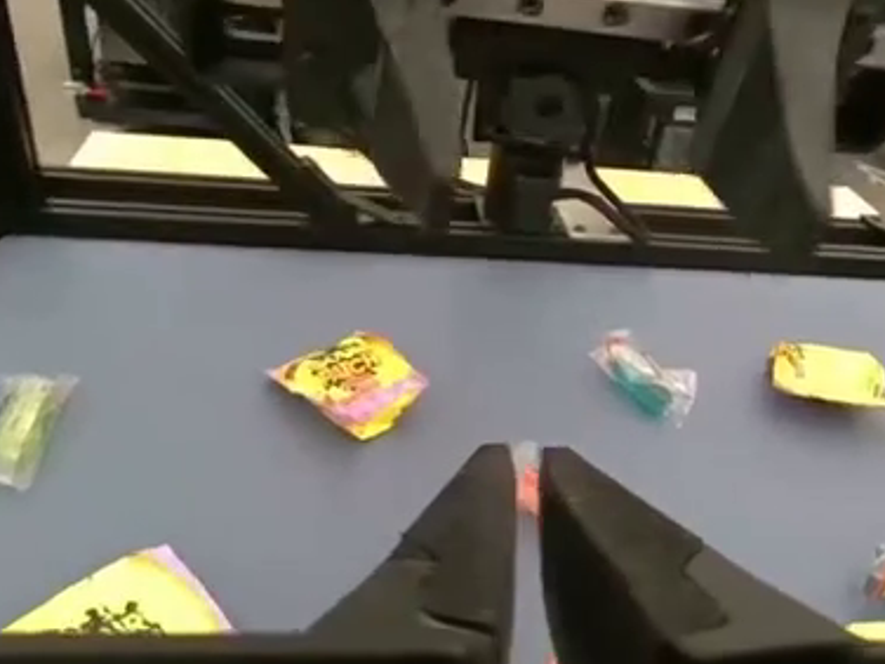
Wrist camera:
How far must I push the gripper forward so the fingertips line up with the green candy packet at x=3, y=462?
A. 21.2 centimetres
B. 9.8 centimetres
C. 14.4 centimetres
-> A. 21.2 centimetres
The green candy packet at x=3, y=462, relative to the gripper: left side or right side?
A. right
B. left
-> B. left
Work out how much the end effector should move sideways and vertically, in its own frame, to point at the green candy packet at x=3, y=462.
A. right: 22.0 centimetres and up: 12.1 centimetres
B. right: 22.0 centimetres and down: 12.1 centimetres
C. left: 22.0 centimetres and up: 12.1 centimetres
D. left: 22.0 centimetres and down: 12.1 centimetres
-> D. left: 22.0 centimetres and down: 12.1 centimetres
